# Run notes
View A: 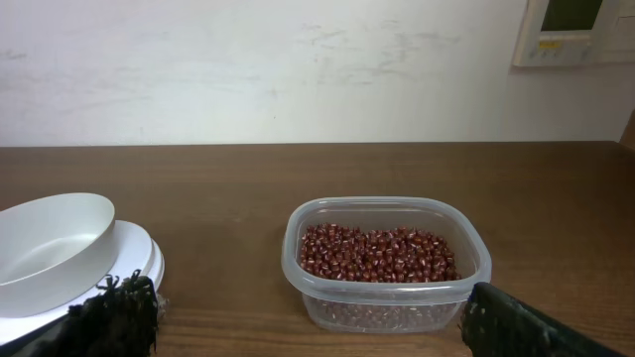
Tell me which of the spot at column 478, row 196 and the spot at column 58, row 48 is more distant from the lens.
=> It would be the spot at column 58, row 48.
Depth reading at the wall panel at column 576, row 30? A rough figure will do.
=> The depth is 20 in.
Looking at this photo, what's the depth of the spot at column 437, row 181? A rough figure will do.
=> It's 19 in away.
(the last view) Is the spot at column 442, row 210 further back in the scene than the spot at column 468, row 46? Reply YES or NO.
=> NO
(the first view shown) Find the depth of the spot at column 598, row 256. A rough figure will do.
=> Roughly 14 in.
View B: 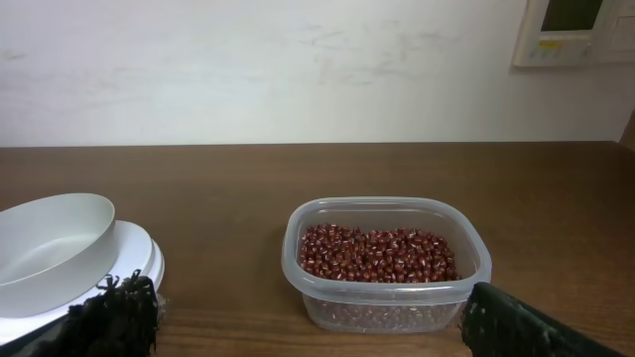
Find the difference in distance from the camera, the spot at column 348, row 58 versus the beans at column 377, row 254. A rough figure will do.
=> That's about 10 in.
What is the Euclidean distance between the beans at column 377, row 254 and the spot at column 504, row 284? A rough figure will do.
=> That's roughly 5 in.
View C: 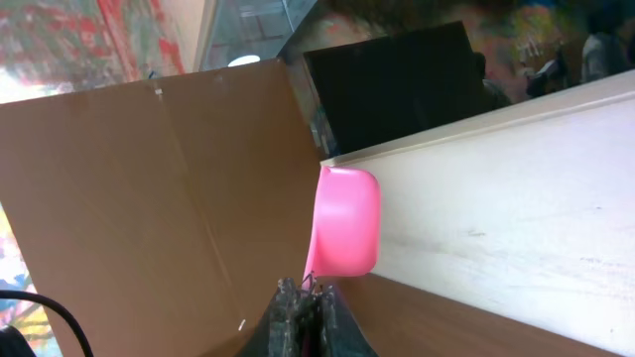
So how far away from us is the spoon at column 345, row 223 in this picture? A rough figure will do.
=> The spoon at column 345, row 223 sits about 4 in away.
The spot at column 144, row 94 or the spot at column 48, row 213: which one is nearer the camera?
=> Closer: the spot at column 48, row 213
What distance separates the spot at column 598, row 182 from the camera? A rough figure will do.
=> Roughly 17 in.
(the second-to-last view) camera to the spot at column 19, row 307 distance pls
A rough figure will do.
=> That's 9 in.
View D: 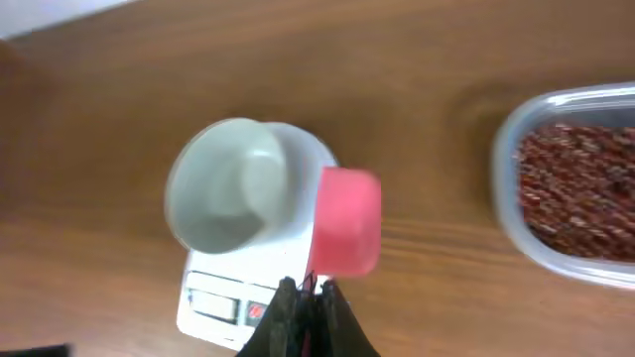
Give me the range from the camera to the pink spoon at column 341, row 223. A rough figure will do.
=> The pink spoon at column 341, row 223 sits about 4 in away.
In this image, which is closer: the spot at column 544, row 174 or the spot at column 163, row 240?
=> The spot at column 544, row 174 sits closer.
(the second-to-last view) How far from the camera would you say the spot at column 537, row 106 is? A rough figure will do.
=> Estimated at 18 in.
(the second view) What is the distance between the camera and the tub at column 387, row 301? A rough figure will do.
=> 9 in, roughly.
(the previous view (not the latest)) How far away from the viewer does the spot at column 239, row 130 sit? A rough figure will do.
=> Around 38 in.
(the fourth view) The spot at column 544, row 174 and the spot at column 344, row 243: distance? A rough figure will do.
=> I'd say 7 in.
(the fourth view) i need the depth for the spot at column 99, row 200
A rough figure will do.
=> 18 in from the camera.
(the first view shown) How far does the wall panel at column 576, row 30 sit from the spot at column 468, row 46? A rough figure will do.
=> About 6 in apart.
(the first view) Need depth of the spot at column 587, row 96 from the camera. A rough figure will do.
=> Somewhere near 22 in.
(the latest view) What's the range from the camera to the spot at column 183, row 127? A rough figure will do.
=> About 17 in.
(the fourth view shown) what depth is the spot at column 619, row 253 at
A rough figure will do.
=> Close to 8 in.
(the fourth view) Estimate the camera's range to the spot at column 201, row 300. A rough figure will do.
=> I'd estimate 13 in.
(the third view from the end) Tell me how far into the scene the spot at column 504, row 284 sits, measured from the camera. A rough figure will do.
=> I'd say 12 in.
